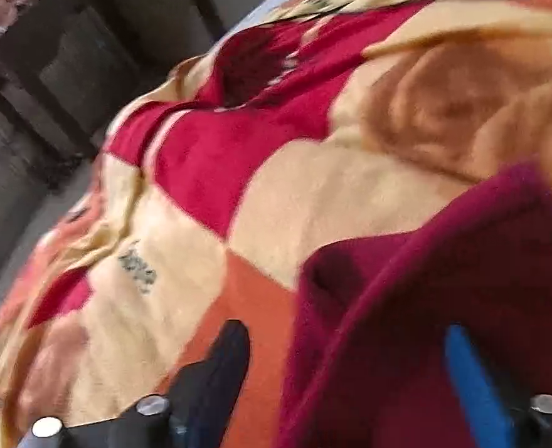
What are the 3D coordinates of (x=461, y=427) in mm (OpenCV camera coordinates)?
(59, 68, 105)

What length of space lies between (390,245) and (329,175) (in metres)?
0.062

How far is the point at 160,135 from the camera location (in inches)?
11.89

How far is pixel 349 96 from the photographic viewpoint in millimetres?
239

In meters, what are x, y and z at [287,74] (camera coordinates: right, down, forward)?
(0.007, -0.137, 0.336)

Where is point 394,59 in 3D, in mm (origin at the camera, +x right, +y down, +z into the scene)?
(74, -108, 227)

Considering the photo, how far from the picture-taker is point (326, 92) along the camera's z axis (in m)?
0.255

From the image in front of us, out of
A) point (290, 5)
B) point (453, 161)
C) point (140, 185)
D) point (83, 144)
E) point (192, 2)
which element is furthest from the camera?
point (192, 2)

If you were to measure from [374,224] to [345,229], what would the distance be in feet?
0.044

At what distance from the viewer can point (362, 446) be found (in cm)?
11.7

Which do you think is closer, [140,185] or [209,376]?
[209,376]

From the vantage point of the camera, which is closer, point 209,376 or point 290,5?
point 209,376

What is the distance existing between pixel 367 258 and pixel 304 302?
0.098 ft

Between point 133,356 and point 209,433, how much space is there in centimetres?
17.2

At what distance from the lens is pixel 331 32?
1.061 feet

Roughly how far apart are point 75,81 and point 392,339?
2.231 metres

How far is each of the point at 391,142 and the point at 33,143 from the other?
2111mm

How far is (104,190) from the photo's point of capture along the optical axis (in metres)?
0.349

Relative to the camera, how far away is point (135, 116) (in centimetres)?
33.8

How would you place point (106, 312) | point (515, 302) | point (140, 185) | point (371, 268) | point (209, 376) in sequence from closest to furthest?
point (209, 376) < point (515, 302) < point (371, 268) < point (106, 312) < point (140, 185)

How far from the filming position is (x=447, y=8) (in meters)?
0.230

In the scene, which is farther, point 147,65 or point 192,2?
point 147,65

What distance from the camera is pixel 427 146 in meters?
0.203
